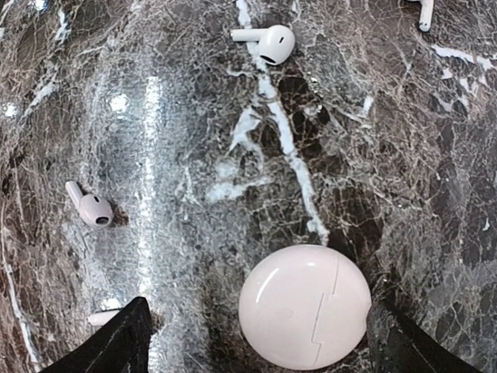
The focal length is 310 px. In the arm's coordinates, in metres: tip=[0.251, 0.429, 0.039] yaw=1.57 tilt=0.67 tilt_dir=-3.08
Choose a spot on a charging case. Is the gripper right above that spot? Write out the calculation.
Charging case: pixel (306, 298)
Where the gripper would land: (260, 310)
Gap right in the image ≈ 0.016 m
Gap up in the image ≈ 0.005 m
Image right, in the arm's axes = (cos(yaw), sin(yaw)) = (cos(1.57), sin(1.57)) = (0.001, 1.000)
Image up, in the arm's axes = (-sin(yaw), cos(yaw)) = (-1.000, 0.001)
Move = gap right * image right + gap up * image up = 0.016 * (0.001, 1.000) + 0.005 * (-1.000, 0.001) = (-0.005, 0.016) m
Goal = tip + move = (0.251, 0.429) + (-0.005, 0.016) = (0.246, 0.445) m
Length of the move = sqrt((-0.005)^2 + 0.016^2) = 0.017 m
Lined up (within 0.02 m)? 0.017 < 0.02, so yes
